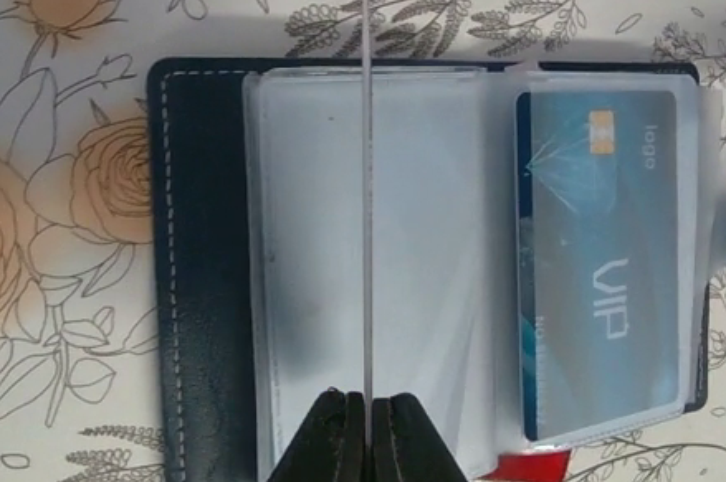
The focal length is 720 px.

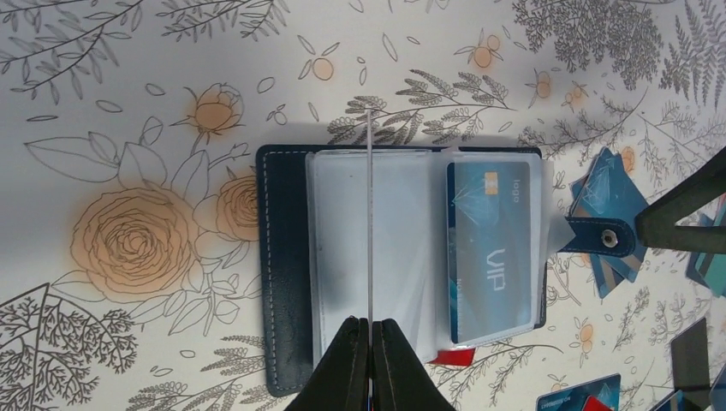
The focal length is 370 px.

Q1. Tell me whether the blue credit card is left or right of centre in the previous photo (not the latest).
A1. right

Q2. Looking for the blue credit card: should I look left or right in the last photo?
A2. right

